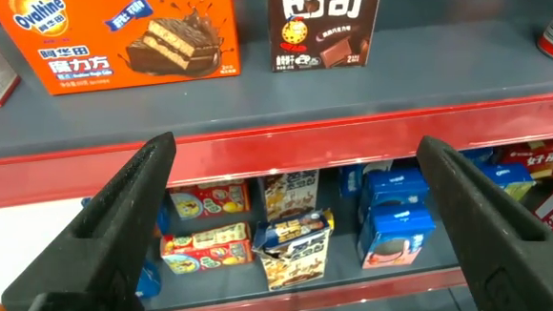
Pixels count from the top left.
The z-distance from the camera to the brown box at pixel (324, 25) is 26.0 cm.
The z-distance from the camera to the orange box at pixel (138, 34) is 24.5 cm.
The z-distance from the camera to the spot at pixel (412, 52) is 31.0 cm.
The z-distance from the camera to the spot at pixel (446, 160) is 10.5 cm.
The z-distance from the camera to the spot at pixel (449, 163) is 10.4 cm.
